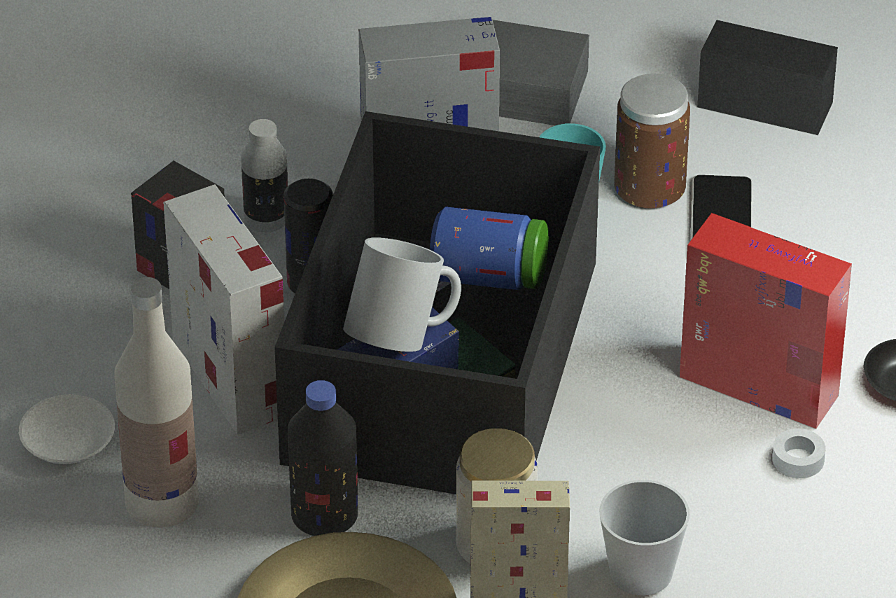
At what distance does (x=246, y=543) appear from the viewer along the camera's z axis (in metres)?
3.840

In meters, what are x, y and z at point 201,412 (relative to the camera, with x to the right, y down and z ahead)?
(-0.261, 0.120, 3.978)

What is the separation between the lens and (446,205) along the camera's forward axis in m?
4.127

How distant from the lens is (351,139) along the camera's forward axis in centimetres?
430.2

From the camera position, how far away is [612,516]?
378.5cm

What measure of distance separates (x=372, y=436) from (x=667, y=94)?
564mm

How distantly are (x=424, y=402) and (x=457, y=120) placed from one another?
461 millimetres

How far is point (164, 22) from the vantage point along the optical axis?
175.52 inches

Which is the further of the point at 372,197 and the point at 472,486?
the point at 372,197

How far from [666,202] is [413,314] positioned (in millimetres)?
477

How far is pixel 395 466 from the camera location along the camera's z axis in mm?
3883

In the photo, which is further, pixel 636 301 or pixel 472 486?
pixel 636 301

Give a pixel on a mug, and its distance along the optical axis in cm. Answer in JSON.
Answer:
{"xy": [397, 295], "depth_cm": 382.9}

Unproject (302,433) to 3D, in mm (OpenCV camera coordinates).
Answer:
(-146, 134, 3765)

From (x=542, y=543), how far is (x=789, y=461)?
14.00 inches

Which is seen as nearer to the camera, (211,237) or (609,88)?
(211,237)

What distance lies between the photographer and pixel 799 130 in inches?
169.74

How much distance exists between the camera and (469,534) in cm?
378.2

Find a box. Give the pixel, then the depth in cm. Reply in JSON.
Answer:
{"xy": [540, 72], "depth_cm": 430.1}
